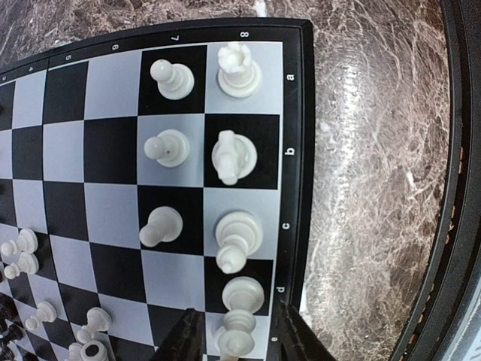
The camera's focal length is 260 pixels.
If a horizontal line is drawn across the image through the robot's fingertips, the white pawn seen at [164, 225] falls above it.
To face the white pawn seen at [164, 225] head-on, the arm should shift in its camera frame up.
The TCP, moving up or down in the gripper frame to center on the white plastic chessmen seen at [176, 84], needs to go 8 cm up.
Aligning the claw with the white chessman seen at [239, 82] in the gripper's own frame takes 0 cm left and 8 cm up.
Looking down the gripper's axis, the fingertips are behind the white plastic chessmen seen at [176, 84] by 4 cm.
